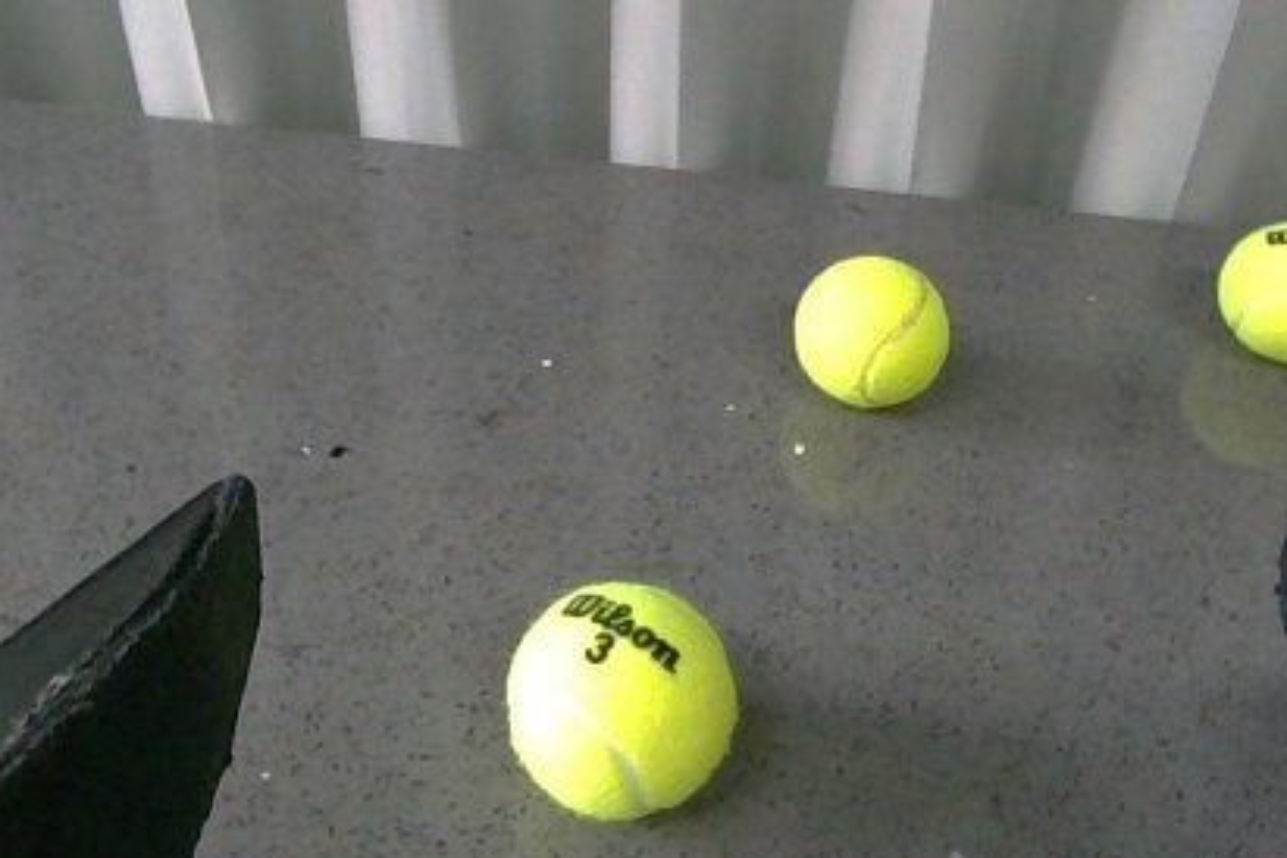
Input: What's the grasp width for the tennis ball at (624, 696)? Measure in m.
Output: I'd say 0.066 m.
